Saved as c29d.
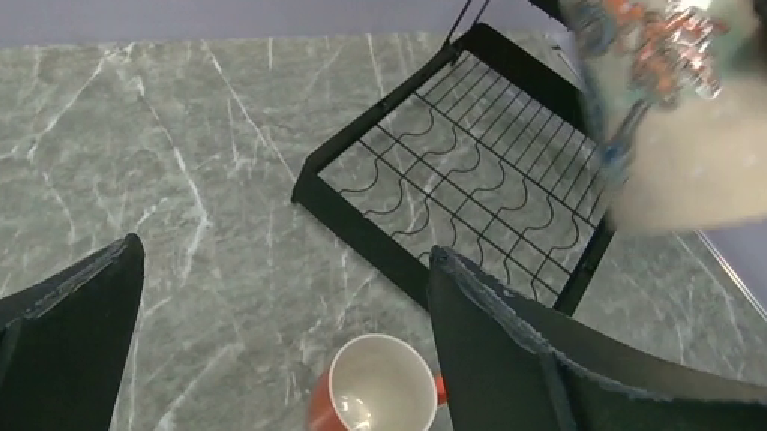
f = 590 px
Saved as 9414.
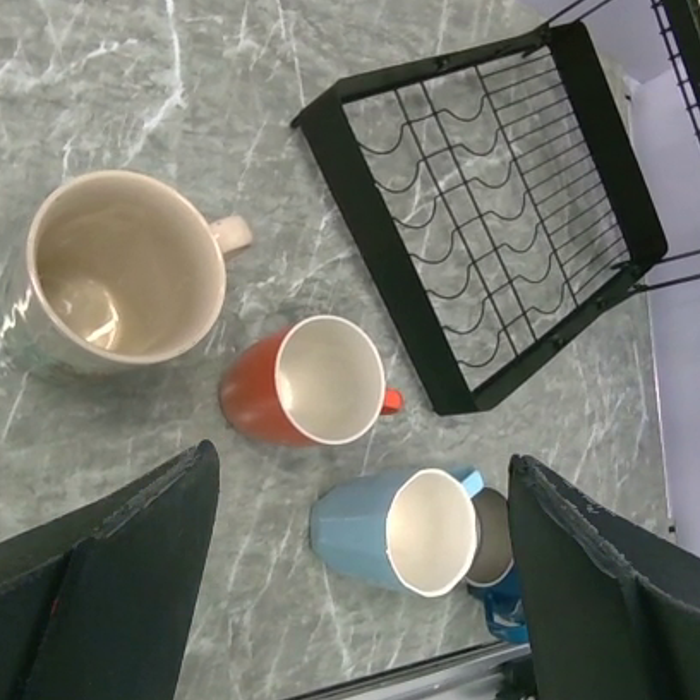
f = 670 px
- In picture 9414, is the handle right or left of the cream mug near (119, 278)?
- right
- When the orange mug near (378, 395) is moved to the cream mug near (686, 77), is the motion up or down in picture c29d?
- up
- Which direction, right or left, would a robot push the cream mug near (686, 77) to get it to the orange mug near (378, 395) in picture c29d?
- left
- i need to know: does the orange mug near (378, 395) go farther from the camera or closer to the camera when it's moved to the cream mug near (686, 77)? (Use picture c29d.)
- closer
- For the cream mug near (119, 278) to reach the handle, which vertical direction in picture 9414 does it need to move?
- down
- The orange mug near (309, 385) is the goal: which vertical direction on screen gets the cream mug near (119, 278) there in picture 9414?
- down
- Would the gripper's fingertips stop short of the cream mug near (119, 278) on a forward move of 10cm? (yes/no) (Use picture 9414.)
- yes
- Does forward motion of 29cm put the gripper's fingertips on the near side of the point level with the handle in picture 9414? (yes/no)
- no
